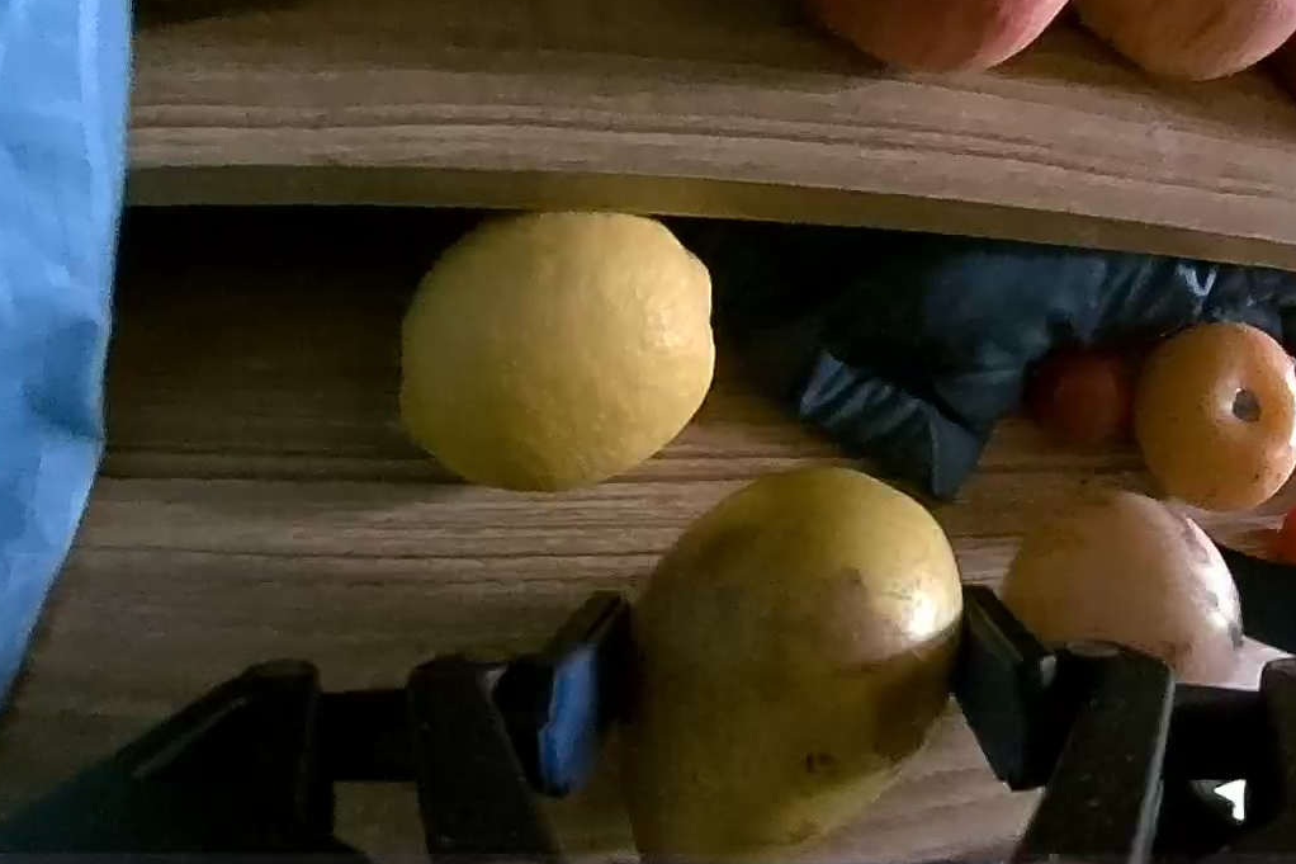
[request] As the camera sees it, on which side, right or left, is the lemon free to be touched without a sideways swipe also catching the yellow-green pear?
A: left B: right
[reply] A
[request] Suppose the camera were aimed squarely at the dark navel. Which way, left or right, should it pan to center the lemon?
A: right B: left
[reply] B
[request] If the yellow-green pear and the dark navel were lined up directly in front of the lens without changing how far each is from it, which would stay fully visible, the dark navel or the yellow-green pear?
A: the dark navel B: the yellow-green pear
[reply] B
[request] Does nudging the dark navel on its left side, as the camera sees it, move it closer or farther, relative to the yellow-green pear?
A: closer B: farther
[reply] B
